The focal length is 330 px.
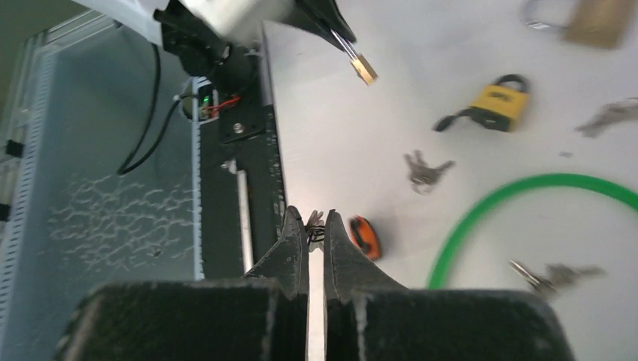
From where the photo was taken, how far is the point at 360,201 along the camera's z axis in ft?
1.216

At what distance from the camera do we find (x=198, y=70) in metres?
0.409

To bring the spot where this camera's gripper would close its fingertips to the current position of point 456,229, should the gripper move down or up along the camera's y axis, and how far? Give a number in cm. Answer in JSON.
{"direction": "down", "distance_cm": 3.1}

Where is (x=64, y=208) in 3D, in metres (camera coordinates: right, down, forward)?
(-0.412, 0.045, 0.514)

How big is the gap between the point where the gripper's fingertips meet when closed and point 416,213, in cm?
22.3

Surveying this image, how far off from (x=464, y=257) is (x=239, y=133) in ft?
1.038

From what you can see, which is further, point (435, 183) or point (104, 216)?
point (104, 216)

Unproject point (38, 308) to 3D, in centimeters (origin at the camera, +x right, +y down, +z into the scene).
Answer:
(-40.9, 18.5, 46.4)

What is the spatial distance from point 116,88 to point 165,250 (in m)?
0.334

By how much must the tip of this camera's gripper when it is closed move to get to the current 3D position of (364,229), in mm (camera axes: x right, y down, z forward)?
(45, 32, 179)

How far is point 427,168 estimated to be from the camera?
0.357 m

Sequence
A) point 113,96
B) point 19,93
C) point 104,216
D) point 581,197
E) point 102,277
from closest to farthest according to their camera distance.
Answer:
point 581,197 → point 102,277 → point 104,216 → point 113,96 → point 19,93

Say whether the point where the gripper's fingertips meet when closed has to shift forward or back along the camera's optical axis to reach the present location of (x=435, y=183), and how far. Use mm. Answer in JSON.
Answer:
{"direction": "forward", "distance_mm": 201}

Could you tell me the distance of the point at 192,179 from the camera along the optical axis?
0.451 m

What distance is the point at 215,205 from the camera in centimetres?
42.5

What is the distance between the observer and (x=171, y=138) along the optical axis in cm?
48.9

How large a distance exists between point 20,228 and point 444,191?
659mm

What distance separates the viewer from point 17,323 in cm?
46.8

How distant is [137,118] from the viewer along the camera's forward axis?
0.529 m

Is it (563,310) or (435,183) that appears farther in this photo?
(435,183)

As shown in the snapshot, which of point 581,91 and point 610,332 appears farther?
point 581,91

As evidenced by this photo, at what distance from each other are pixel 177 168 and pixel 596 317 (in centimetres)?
49.9

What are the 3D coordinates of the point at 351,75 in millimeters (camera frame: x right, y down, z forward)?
(40, -139, 428)

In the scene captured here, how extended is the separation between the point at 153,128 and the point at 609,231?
58.4cm

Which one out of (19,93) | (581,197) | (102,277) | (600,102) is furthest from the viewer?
(19,93)

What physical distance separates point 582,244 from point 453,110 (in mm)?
180

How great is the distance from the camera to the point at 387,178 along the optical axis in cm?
36.9
